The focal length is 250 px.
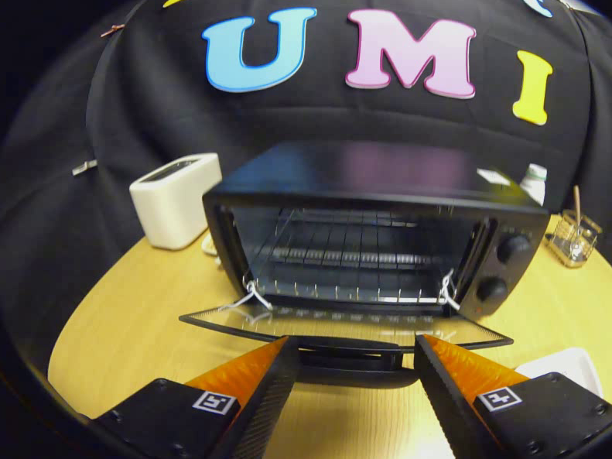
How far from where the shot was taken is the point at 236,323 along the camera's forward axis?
301 mm

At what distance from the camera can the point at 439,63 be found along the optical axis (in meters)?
0.47

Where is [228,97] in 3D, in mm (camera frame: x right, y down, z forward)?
(-242, -423, 610)

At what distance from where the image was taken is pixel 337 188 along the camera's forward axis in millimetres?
201

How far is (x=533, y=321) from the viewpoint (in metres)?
0.22

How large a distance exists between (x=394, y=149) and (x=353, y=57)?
42.9cm

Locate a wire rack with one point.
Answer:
[353, 258]

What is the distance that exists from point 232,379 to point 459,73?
2.660ft

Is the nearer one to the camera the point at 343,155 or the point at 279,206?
the point at 279,206

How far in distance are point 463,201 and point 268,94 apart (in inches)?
24.68

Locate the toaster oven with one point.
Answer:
[374, 234]

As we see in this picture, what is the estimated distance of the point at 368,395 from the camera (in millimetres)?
195

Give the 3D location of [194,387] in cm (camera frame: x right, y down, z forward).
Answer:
(-5.4, 7.6, 8.1)

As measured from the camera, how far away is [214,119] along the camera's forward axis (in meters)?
0.65

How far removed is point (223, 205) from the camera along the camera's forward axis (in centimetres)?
22.1

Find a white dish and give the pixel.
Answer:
(565, 366)

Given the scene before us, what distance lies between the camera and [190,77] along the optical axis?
1.874ft

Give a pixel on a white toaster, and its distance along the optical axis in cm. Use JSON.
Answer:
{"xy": [175, 200], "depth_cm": 42.6}

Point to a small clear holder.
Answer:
(573,238)

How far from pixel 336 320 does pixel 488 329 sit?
0.19 meters

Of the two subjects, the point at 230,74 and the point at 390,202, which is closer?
the point at 390,202
